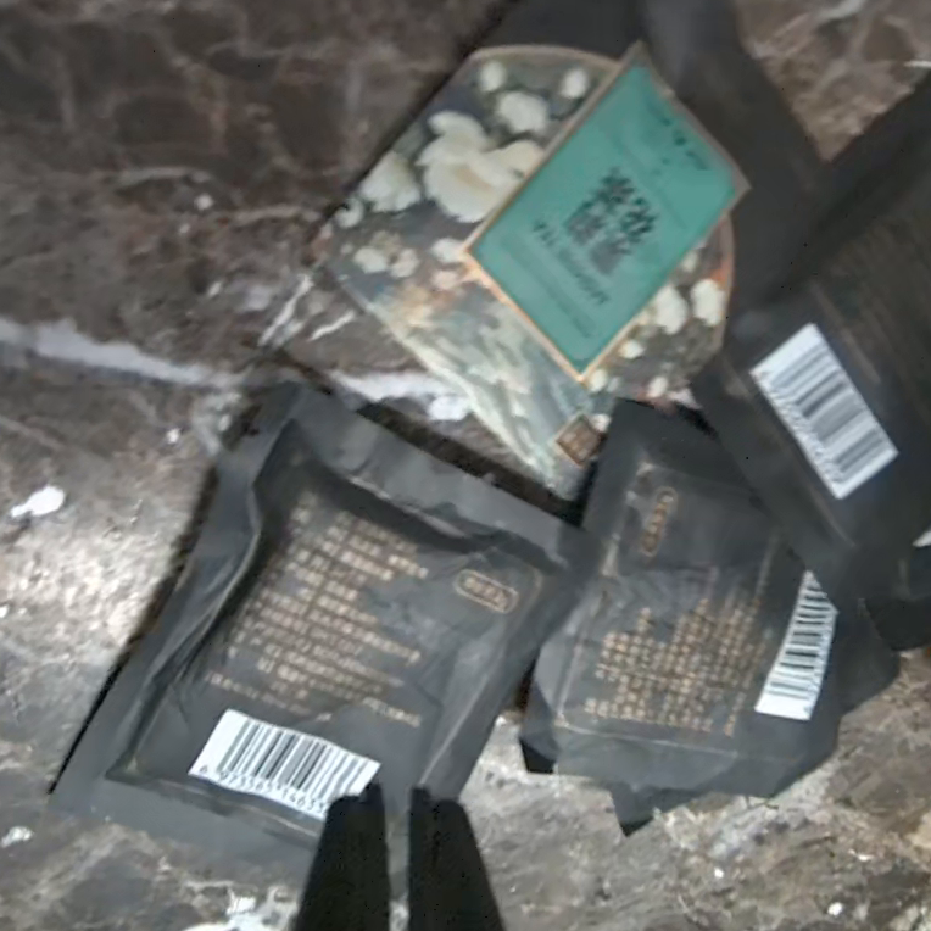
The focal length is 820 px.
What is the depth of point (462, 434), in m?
0.165
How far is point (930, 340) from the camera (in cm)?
18.0
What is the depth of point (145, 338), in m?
0.141
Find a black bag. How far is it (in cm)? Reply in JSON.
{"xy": [373, 594], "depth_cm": 15.8}
